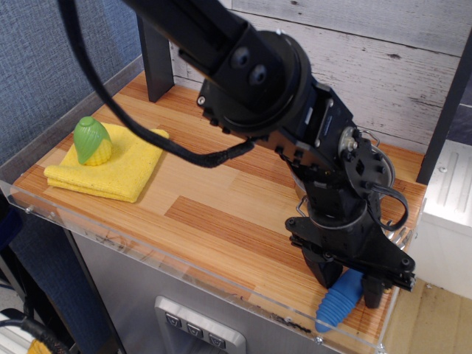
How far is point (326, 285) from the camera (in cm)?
38.9
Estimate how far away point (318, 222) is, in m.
0.302
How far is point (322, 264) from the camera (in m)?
0.371
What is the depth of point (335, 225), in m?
0.296
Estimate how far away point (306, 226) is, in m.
0.359
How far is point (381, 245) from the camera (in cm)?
32.6
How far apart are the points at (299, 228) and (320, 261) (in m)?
0.032
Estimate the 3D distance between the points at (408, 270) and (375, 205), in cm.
5.0
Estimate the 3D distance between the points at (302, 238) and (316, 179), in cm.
10.4
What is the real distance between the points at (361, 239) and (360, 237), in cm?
0.3
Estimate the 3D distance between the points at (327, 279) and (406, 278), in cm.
8.2
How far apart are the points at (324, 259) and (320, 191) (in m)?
0.107
